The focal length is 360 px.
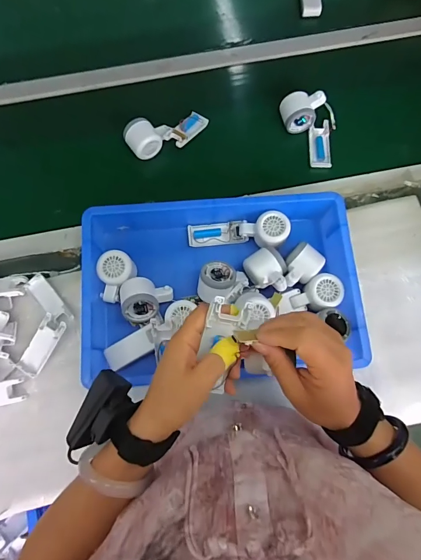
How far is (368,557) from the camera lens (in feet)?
0.779

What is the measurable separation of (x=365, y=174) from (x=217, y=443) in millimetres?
569

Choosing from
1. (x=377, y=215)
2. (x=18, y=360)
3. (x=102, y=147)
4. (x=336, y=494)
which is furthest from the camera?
(x=102, y=147)

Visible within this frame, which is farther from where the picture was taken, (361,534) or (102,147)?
(102,147)

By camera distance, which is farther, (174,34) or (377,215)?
(174,34)

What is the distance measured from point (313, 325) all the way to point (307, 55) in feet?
2.213

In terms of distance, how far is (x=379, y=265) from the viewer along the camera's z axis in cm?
63.3

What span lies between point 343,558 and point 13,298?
0.588m

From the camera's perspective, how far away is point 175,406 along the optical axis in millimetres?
303

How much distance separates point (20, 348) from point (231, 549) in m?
0.495

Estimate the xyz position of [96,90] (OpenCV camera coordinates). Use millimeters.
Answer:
(-231, -384, 719)

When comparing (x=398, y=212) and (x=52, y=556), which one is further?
(x=398, y=212)

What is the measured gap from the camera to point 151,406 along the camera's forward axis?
0.314 meters

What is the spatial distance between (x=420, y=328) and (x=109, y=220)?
57.4 centimetres

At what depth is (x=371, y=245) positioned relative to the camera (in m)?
0.643

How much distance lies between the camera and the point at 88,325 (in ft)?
1.752

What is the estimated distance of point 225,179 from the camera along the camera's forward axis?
81.9 centimetres

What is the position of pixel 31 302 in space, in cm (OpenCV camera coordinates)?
(-30.9, 4.0, 61.2)

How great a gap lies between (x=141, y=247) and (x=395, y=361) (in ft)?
1.594

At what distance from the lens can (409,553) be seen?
231 millimetres

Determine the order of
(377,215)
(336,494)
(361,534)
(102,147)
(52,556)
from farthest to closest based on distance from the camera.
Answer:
(102,147)
(377,215)
(52,556)
(336,494)
(361,534)

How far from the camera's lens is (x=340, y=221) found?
1.914ft

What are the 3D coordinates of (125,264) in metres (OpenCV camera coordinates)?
(-0.136, -0.025, 0.572)
